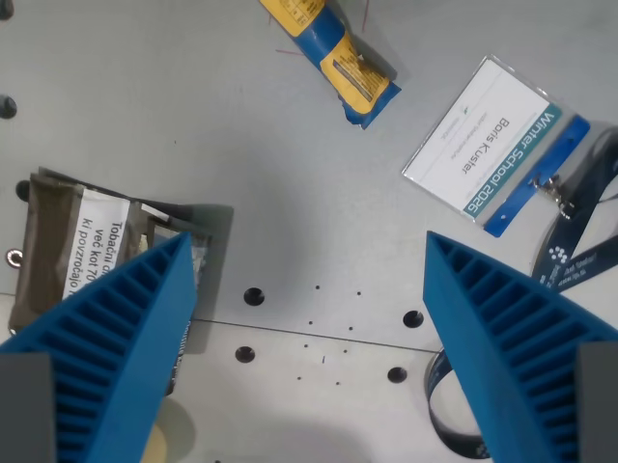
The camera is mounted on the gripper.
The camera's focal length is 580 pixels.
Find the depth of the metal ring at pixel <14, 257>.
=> Approx. 48.5 centimetres
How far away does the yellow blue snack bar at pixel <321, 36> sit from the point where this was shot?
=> Approx. 38.3 centimetres
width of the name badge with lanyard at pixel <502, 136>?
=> Approx. 9.7 centimetres
